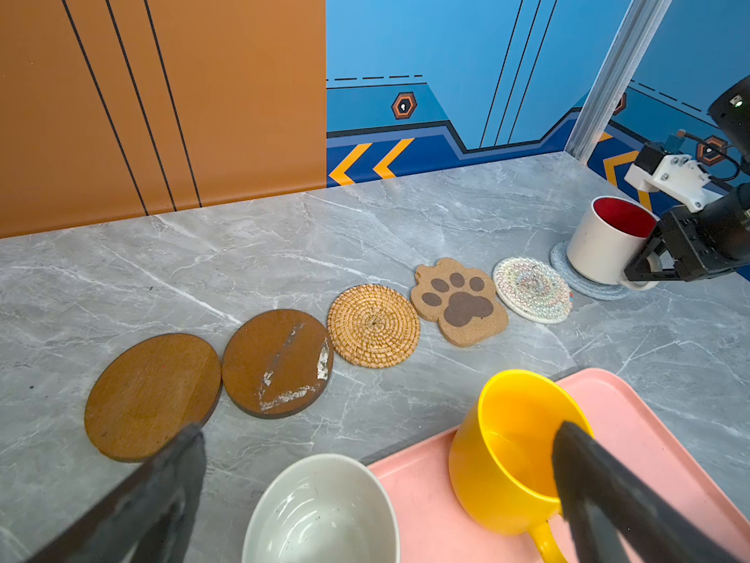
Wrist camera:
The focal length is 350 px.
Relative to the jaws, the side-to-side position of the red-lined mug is 28 centimeters right.
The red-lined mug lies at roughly 44 centimeters from the camera.
